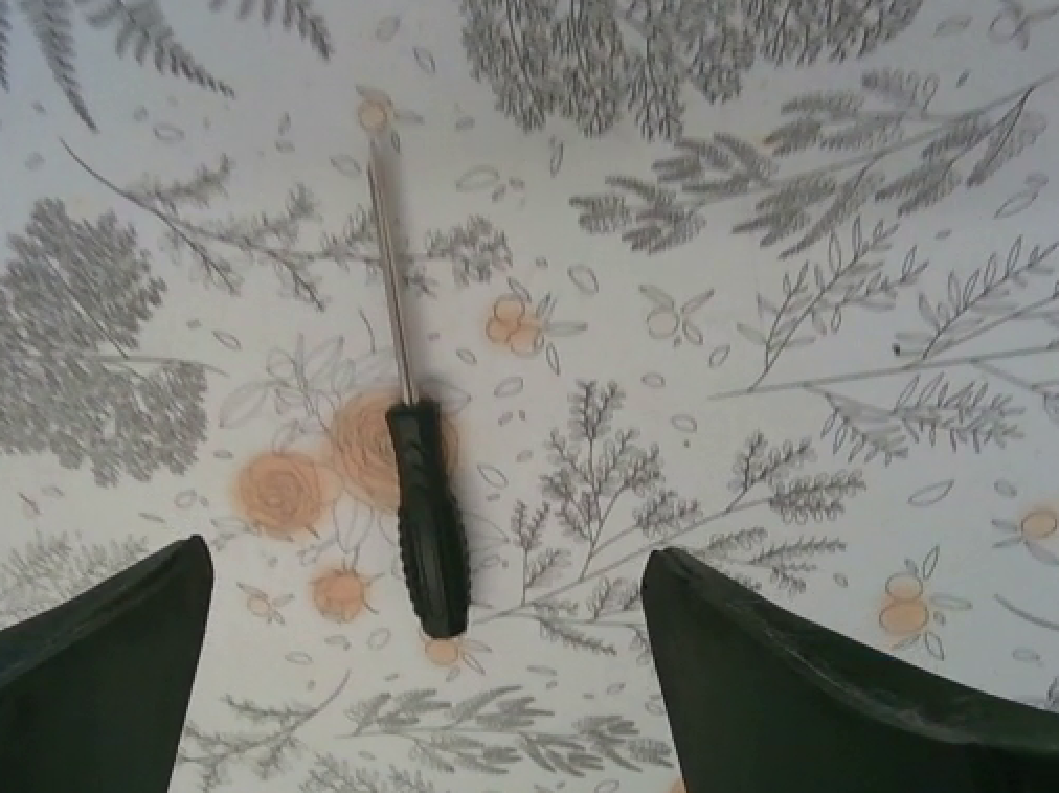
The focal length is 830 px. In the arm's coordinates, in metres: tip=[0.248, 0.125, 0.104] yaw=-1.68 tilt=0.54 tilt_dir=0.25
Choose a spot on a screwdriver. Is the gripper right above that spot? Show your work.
Screwdriver: pixel (432, 532)
Going straight down, the gripper lands at: (498, 406)
Offset right in the image ~ -0.016 m
Offset up in the image ~ -0.035 m
Image right, in the arm's axes = (cos(yaw), sin(yaw)) = (cos(-1.68), sin(-1.68)) = (-0.109, -0.994)
Image up, in the arm's axes = (-sin(yaw), cos(yaw)) = (0.994, -0.109)
Move = offset right * image right + offset up * image up = -0.016 * (-0.109, -0.994) + (-0.035) * (0.994, -0.109) = (-0.033, 0.020) m
New position = tip + move = (0.248, 0.125) + (-0.033, 0.020) = (0.215, 0.145) m
Length of the move = sqrt((-0.033)**2 + 0.020**2) = 0.039 m
Lined up (within 0.02 m)? 0.039 >= 0.02, so no
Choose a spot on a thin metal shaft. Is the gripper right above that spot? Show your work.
Thin metal shaft: pixel (375, 168)
Going straight down, the gripper lands at: (498, 406)
Offset right in the image ~ -0.034 m
Offset up in the image ~ 0.065 m
Image right, in the arm's axes = (cos(yaw), sin(yaw)) = (cos(-1.68), sin(-1.68)) = (-0.109, -0.994)
Image up, in the arm's axes = (-sin(yaw), cos(yaw)) = (0.994, -0.109)
Move = offset right * image right + offset up * image up = -0.034 * (-0.109, -0.994) + 0.065 * (0.994, -0.109) = (0.068, 0.027) m
New position = tip + move = (0.248, 0.125) + (0.068, 0.027) = (0.316, 0.152) m
Length of the move = sqrt(0.068**2 + 0.027**2) = 0.073 m
Lined up (within 0.02 m)? 0.073 >= 0.02, so no
